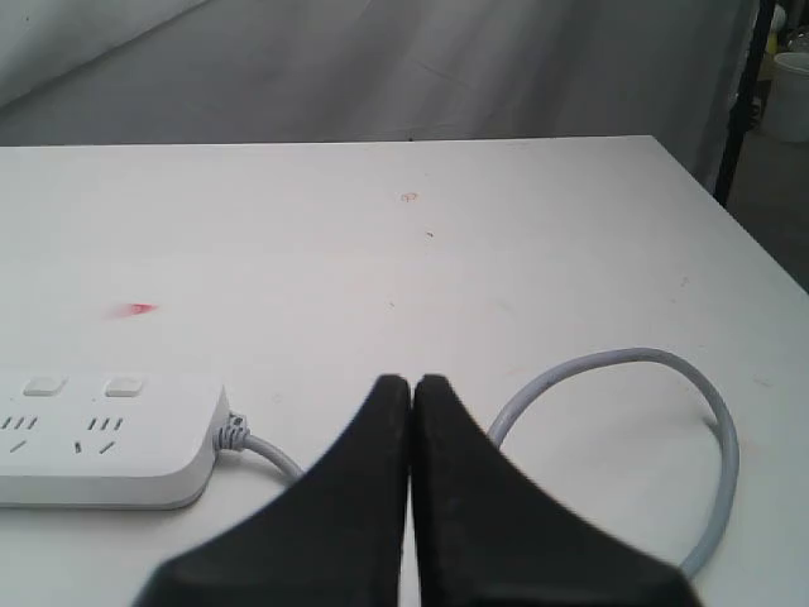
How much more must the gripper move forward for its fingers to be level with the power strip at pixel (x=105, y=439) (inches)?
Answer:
6.1
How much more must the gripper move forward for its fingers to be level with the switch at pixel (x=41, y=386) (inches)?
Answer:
7.5
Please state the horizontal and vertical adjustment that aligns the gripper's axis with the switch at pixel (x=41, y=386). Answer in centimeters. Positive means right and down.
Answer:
-18.9, 9.6
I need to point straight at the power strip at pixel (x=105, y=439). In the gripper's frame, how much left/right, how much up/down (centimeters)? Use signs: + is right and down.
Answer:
-14.2, 10.5
